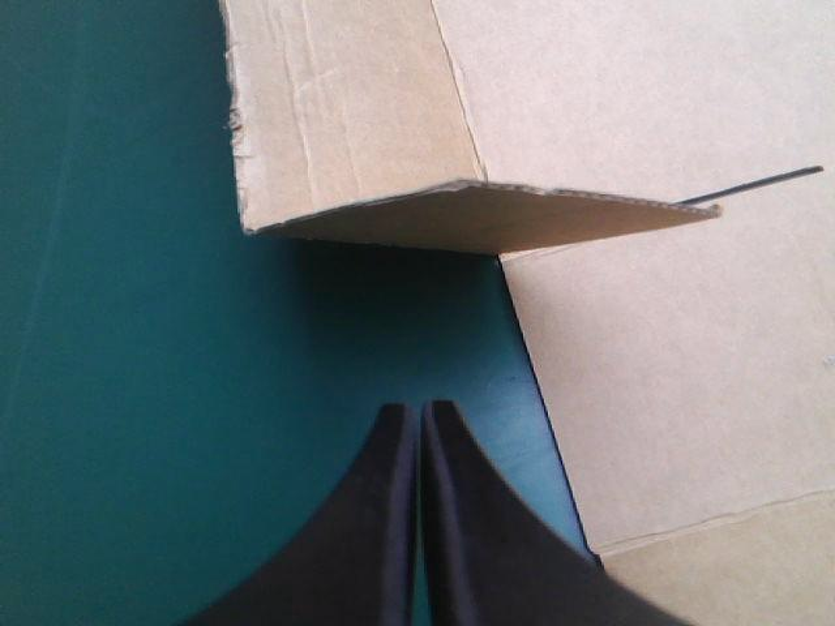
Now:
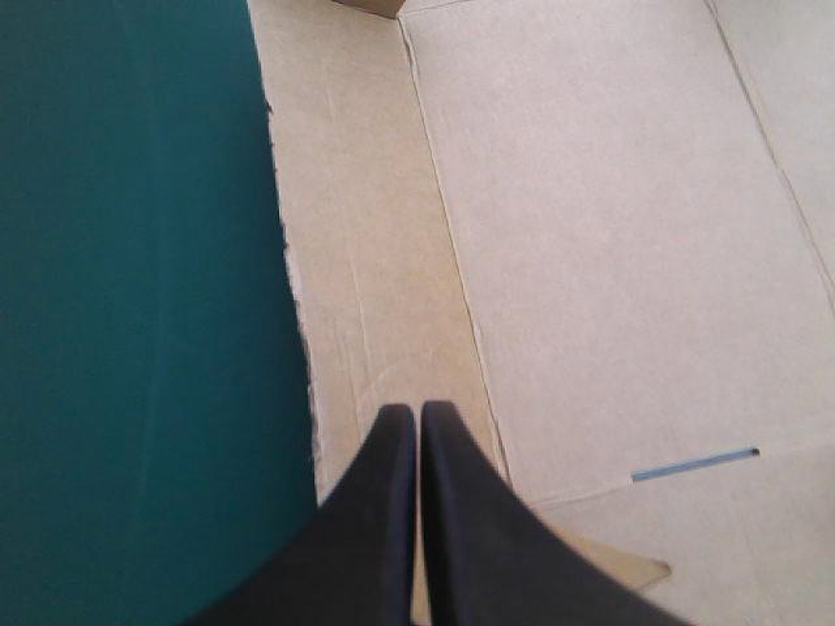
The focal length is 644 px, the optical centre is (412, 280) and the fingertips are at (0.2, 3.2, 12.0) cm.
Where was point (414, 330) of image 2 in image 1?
[374, 39]
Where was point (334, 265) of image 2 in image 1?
out of view
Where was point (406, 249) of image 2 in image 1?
out of view
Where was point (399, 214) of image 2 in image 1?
out of view
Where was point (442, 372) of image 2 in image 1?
[411, 95]
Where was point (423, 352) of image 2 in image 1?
[385, 66]
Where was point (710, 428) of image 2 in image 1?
[756, 149]
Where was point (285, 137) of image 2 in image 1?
out of view
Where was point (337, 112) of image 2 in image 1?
out of view
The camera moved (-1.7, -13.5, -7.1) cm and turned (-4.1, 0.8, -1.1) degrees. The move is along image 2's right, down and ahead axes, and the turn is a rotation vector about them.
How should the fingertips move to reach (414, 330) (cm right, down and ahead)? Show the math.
In image 1: (374, 39)
Lens distortion: small
With the camera's turn undone = (374, 39) rotated by (4.1, -0.8, 1.1) degrees = (369, -16)
Shift in y = -16 - 330 = -346 px
Pixels from centre = -16 - 280 = -296 px
Depth = (focal length * move down - pixels from centre * move ahead) / shift = (644 * (-13.5) - (-296) * (-7.1)) / (-346) = (-8694 - 2101.6) / (-346) = -10795.6 / (-346) = 31.2 cm
Right of the camera = (x - centre x) * depth / focal length = (414 - 412) * 31.2 / 644 = 0.1 cm
Down from the camera = (y - centre y) * depth / focal length = (330 - 280) * 31.2 / 644 = 2.4 cm
Offset = (right, down, depth) - fingertips = (0.1, 2.4, 31.2) - (0.2, 3.2, 12.0) = (-0.1, -0.8, 19.2) cm
Between the fingers? no
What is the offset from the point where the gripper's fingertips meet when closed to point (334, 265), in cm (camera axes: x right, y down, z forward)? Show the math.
In image 1: out of view, so can't triangulate
Depth ~ 30.0 cm
Right of the camera = (x - centre x) * depth / focal length = (334 - 412) * 30.0 / 644 = -3.6 cm
Down from the camera = (y - centre y) * depth / focal length = (265 - 280) * 30.0 / 644 = -0.7 cm
Offset = (right, down, depth) - fingertips = (-3.6, -0.7, 30.0) - (0.2, 3.2, 12.0) = (-3.8, -3.9, 18.0) cm
Between the fingers? no
